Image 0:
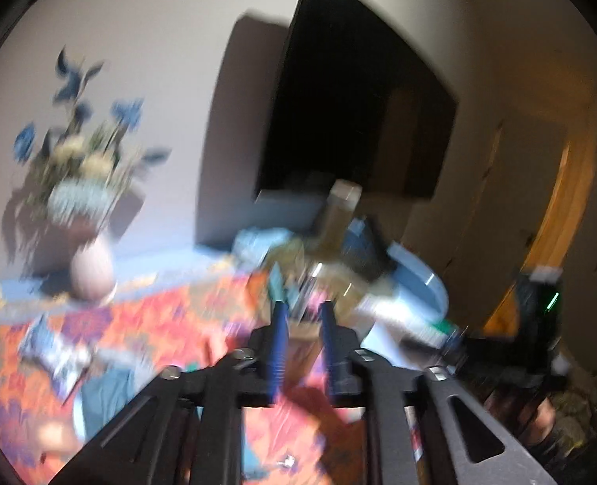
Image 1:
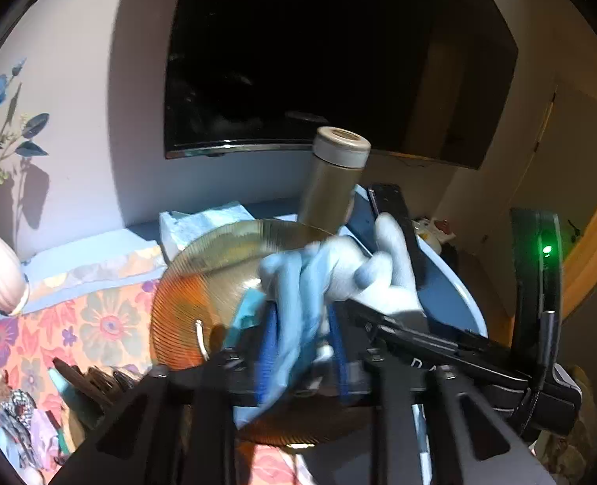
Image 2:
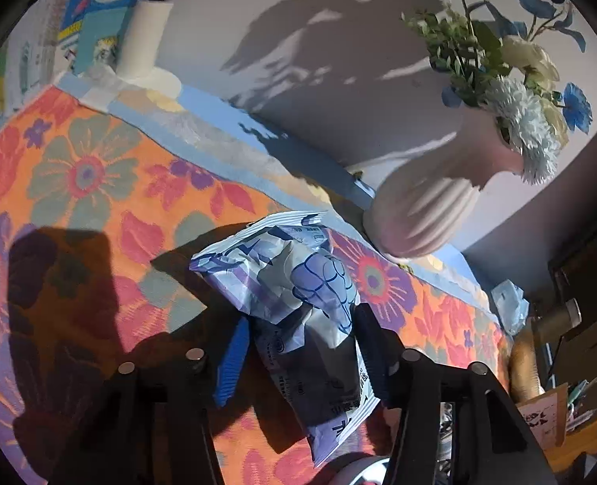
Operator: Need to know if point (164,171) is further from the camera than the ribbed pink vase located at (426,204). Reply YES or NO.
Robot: NO.
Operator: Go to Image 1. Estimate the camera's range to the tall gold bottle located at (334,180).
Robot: Its depth is about 28.9 cm.
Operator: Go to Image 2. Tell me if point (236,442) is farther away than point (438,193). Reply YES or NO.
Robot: NO.
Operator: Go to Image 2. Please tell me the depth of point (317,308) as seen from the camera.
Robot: 9.9 cm from the camera.
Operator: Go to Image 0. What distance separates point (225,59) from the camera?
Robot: Approximately 36.9 cm.
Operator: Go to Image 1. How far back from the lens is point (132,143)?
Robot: Around 27.4 cm.
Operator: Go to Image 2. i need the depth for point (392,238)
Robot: Maybe 21.6 cm.
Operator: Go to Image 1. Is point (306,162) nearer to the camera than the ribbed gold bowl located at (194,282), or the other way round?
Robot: The ribbed gold bowl located at (194,282) is nearer the lens.
